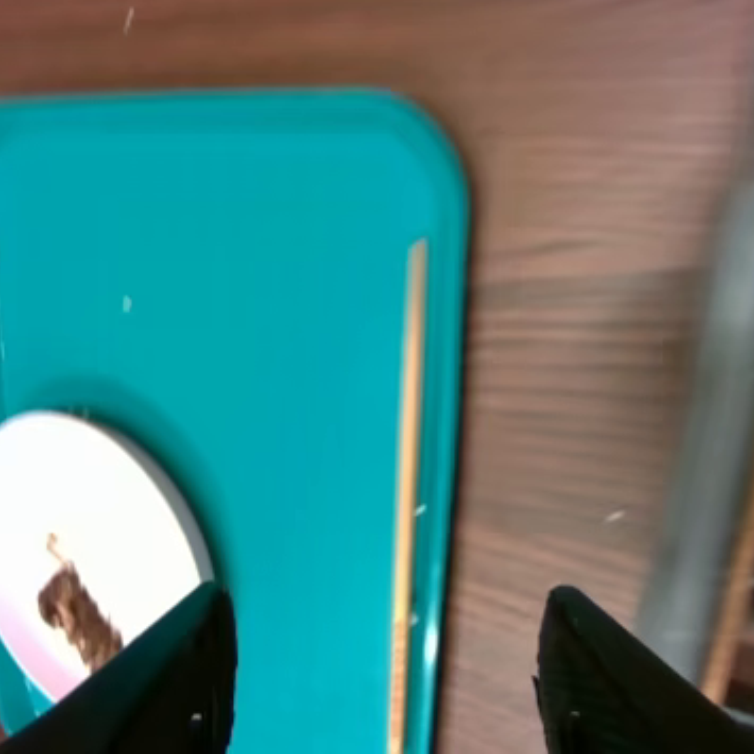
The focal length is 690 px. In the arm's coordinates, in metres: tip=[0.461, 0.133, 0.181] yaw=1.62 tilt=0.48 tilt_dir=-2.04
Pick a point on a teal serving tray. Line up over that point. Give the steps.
Teal serving tray: pixel (190, 226)
Going straight down, the gripper lands at: (590, 376)
Error right in the image ≈ -0.188 m
Error up in the image ≈ 0.055 m
Image right, in the arm's axes = (cos(yaw), sin(yaw)) = (cos(1.62), sin(1.62)) = (-0.049, 0.999)
Image up, in the arm's axes = (-sin(yaw), cos(yaw)) = (-0.999, -0.049)
Move = error right × image right + error up × image up = -0.188 × (-0.049, 0.999) + 0.055 × (-0.999, -0.049) = (-0.046, -0.191) m
Target = tip + move = (0.461, 0.133) + (-0.046, -0.191) = (0.415, -0.058) m
Distance to move = √((-0.046)² + (-0.191)²) = 0.196 m
Lined up to begin with (within 0.02 m)? 0.196 ≥ 0.02, so no
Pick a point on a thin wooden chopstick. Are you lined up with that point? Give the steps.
Thin wooden chopstick: pixel (413, 360)
Going straight down, the gripper lands at: (590, 376)
Error right in the image ≈ -0.071 m
Error up in the image ≈ 0.000 m
Image right, in the arm's axes = (cos(yaw), sin(yaw)) = (cos(1.62), sin(1.62)) = (-0.049, 0.999)
Image up, in the arm's axes = (-sin(yaw), cos(yaw)) = (-0.999, -0.049)
Move = error right × image right + error up × image up = -0.071 × (-0.049, 0.999) + 0.000 × (-0.999, -0.049) = (0.003, -0.071) m
Target = tip + move = (0.461, 0.133) + (0.003, -0.071) = (0.464, 0.062) m
Distance to move = √(0.003² + (-0.071)²) = 0.071 m
Lined up (within 0.02 m)? 0.071 ≥ 0.02, so no
